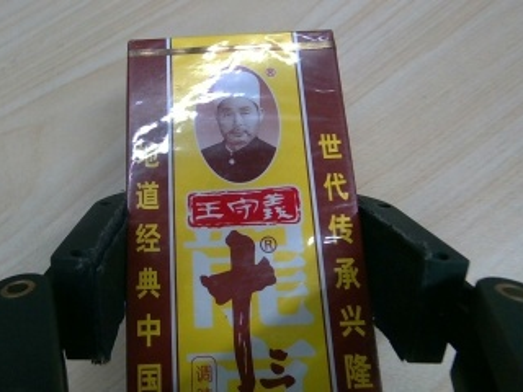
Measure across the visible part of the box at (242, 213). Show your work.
Real size: about 5.2 cm
Endpoints: (130, 216), (357, 210)
Apparent size = sqrt((357 - 130)^2 + (216 - 210)^2) = 227 px
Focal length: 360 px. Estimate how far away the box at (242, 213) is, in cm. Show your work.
Depth = focal length * real size / apparent size = 360 * 5.2 / 227 = 8.2 cm
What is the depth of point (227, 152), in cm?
8.2
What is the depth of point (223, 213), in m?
0.080
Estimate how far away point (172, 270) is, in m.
0.078
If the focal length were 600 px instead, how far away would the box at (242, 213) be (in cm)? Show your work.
Depth = focal length * real size / apparent size = 600 * 5.2 / 227 = 13.7 cm
